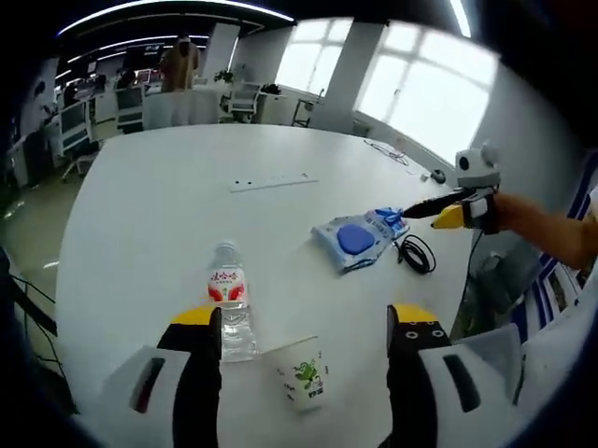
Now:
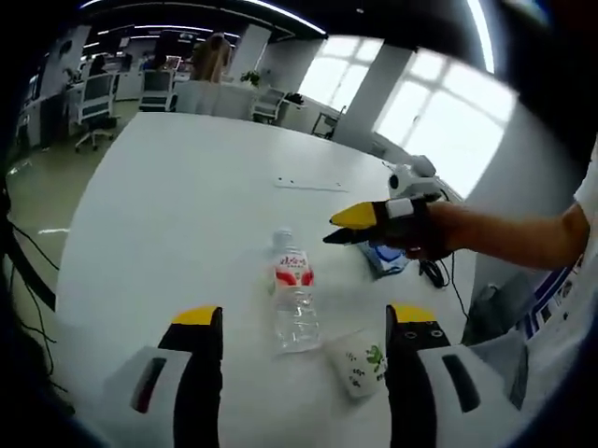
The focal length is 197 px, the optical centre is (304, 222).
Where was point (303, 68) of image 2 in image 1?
[276, 58]
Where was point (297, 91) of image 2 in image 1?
[273, 81]
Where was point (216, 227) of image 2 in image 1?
[169, 246]
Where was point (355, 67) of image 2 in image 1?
[328, 49]
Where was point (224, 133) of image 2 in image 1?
[187, 143]
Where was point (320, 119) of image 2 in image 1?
[300, 106]
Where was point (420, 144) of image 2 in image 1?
[404, 117]
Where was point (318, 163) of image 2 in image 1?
[284, 156]
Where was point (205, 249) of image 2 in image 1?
[159, 270]
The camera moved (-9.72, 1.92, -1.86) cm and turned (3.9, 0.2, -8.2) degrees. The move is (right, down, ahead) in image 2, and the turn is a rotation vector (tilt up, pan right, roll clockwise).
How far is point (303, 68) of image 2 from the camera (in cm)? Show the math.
In image 1: (276, 58)
Lens distortion: too large to triangulate
Estimated depth ≈ 375.3 cm
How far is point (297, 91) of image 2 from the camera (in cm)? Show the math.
In image 1: (273, 81)
Lens distortion: too large to triangulate
Estimated depth ≈ 399.2 cm
